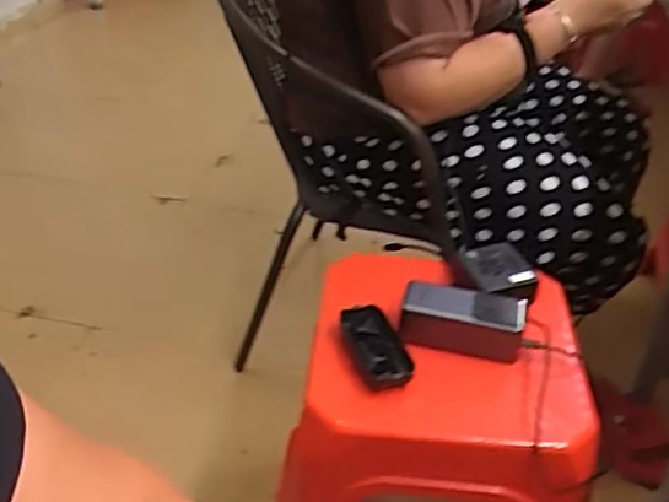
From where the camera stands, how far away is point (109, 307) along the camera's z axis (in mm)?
1996

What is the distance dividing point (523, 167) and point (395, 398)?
470 mm

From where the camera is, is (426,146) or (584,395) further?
(426,146)

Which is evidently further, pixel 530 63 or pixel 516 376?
pixel 530 63

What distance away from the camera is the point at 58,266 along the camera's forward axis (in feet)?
6.66

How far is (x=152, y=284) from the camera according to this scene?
6.518 feet

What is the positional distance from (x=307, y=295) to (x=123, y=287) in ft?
2.16

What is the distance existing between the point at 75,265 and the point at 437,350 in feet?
4.89

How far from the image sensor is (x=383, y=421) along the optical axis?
2.312 ft

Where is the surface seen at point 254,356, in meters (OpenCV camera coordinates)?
(-0.156, 0.206, 1.408)

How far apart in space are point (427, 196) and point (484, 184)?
0.09 m

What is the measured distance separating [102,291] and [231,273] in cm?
38.1

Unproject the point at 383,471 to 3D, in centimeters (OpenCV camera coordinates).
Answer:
(4.8, 21.8, 71.3)

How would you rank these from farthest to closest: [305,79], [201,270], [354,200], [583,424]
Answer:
[201,270] → [354,200] → [305,79] → [583,424]

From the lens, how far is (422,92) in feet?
3.21

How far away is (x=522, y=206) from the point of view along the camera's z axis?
41.29 inches

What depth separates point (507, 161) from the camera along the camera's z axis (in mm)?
1051

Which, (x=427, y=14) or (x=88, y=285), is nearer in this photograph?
(x=427, y=14)

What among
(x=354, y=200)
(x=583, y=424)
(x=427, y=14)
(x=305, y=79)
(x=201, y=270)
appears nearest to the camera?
(x=583, y=424)

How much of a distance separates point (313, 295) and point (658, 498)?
0.79 metres

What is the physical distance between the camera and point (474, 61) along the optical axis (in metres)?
0.94

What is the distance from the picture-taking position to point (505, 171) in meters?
1.05

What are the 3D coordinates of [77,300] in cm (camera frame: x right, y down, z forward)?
(-71.9, 13.8, 201.3)
